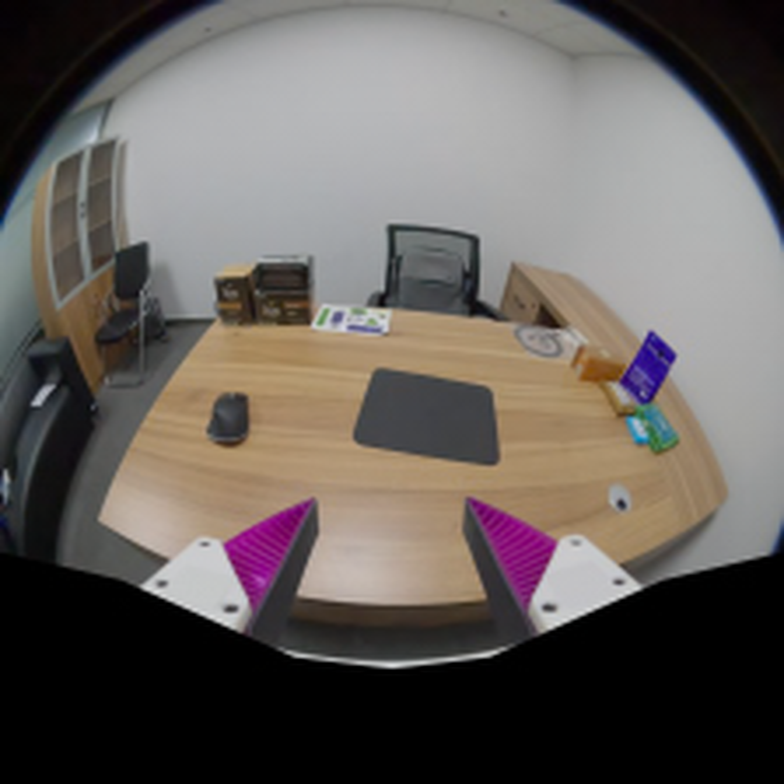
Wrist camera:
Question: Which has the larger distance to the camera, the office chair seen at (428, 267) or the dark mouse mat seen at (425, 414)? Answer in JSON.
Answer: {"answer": "office chair"}

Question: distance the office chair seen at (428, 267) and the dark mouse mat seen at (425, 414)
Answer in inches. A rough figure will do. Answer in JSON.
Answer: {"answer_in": 32}

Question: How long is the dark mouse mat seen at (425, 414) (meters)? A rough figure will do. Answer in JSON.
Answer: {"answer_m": 0.26}

